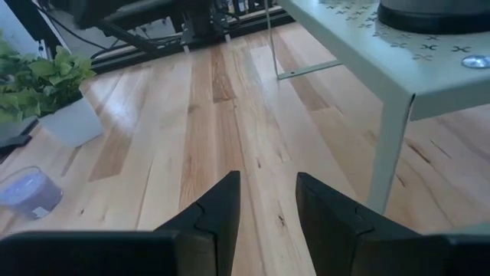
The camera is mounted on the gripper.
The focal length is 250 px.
**Question:** Would the NumPy slice img[:, :img.shape[1] // 2] include the purple lavender candle jar seen at x=31, y=195?
**Answer:** Yes.

**Question:** If the plant seen at x=40, y=80 were pushed to the right in the image, would it end up nearer the photo's centre?
**Answer:** Yes.

**Question:** Which side edge of the image, right or left, would the purple lavender candle jar seen at x=31, y=195 reach if pushed sideways along the longest route out?
**Answer:** Right.

